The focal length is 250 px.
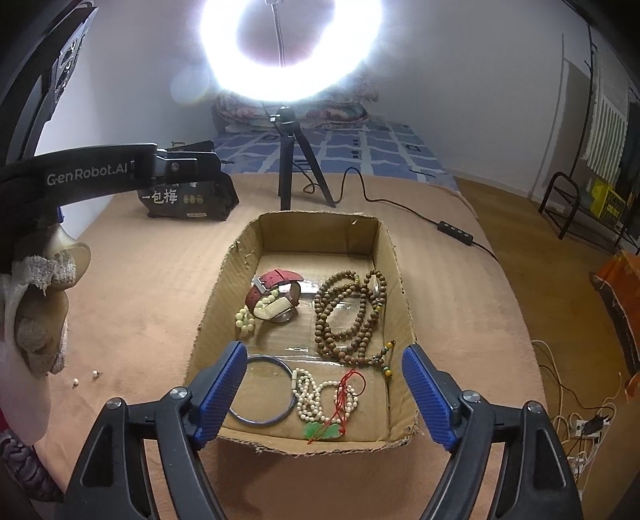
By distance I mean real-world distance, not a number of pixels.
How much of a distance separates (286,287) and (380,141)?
2.761ft

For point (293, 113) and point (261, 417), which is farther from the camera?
point (293, 113)

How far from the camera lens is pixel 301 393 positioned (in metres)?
0.20

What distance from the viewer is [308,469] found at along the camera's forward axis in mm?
160

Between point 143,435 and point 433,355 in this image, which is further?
point 433,355

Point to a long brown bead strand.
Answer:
[350, 316]

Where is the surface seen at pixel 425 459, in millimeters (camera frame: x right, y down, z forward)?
(91, 160, 160)

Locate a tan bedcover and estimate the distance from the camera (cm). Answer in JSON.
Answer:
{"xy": [140, 288], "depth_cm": 29.6}

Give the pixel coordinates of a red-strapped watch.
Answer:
(274, 294)

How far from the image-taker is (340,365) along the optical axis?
223 millimetres

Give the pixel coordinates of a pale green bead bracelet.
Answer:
(250, 318)

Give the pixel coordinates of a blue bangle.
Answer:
(260, 390)

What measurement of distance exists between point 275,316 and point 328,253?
124 mm

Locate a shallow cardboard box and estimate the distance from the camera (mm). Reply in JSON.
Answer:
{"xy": [394, 280], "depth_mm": 237}

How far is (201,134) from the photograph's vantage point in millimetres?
892

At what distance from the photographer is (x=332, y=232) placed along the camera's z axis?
1.044 feet

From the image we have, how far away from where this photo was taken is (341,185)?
0.51m

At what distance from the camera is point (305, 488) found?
148mm

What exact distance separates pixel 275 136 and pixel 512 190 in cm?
173.0

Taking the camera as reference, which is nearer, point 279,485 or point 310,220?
point 279,485

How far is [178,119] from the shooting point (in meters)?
0.71

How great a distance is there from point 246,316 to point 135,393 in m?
0.16

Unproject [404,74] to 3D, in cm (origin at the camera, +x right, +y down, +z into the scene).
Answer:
(48.9, -120.8, 102.6)
